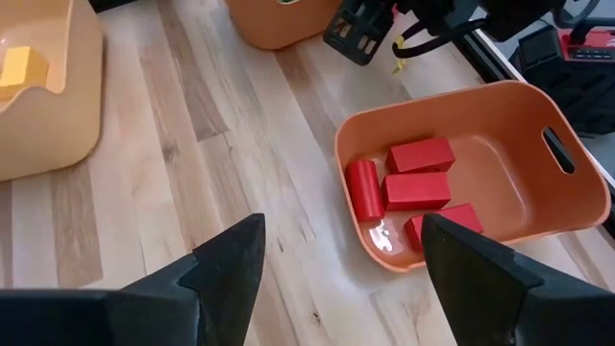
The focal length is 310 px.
What's the actual width across the red block @ (426, 155), in cm? Digits only. -> 3.2
How much does the red block @ (426, 155) measure along its longest side, in cm? Digits only. -> 6.7
The smooth orange bin @ (534, 201) from the red block @ (426, 155), distance, in cm? Digits only. -> 11.7
